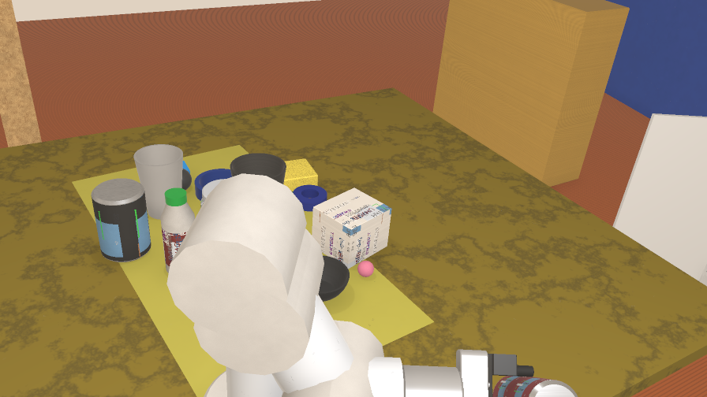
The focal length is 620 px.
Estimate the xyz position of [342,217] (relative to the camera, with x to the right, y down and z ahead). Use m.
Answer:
(-0.018, 0.029, 0.950)

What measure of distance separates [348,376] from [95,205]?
19.32 inches

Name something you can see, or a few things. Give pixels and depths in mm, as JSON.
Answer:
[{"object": "can", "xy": [121, 220], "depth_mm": 896}, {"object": "ball", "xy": [365, 268], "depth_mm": 935}, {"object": "box", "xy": [351, 226], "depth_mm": 930}]

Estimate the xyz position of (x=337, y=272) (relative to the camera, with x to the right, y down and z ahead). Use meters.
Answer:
(-0.024, 0.112, 0.924)

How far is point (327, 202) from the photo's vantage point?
0.98 m

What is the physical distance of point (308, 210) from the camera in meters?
1.10

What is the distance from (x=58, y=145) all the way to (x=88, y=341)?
58.7 cm

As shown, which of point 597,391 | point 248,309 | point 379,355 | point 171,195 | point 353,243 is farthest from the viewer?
point 353,243

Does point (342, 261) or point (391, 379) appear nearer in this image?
point (391, 379)

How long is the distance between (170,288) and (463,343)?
450 millimetres

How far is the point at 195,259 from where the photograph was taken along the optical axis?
52.1 cm

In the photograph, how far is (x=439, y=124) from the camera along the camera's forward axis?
146.1 cm

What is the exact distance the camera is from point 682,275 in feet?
3.33

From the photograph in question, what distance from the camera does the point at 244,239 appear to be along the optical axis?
0.52m

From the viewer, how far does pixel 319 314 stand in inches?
23.50

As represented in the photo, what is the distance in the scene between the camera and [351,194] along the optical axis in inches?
39.79

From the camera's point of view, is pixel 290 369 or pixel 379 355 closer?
pixel 290 369

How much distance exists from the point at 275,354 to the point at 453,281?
44.8 cm
